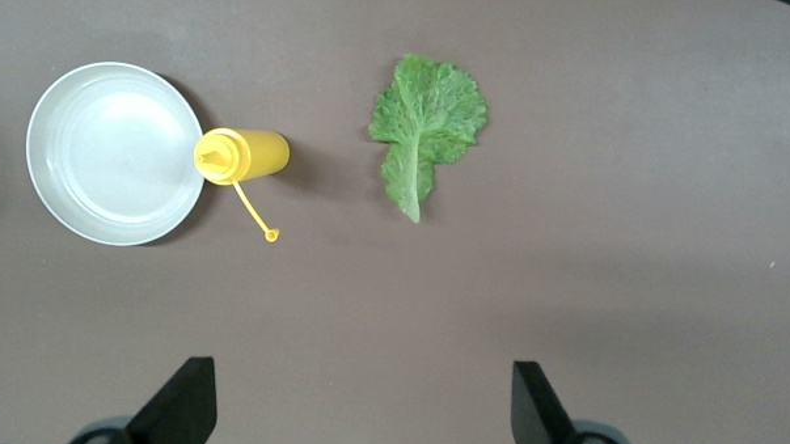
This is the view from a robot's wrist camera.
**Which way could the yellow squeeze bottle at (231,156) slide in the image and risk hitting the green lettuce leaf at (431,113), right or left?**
Right.

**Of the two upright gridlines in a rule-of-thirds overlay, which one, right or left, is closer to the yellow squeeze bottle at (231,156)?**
Left.

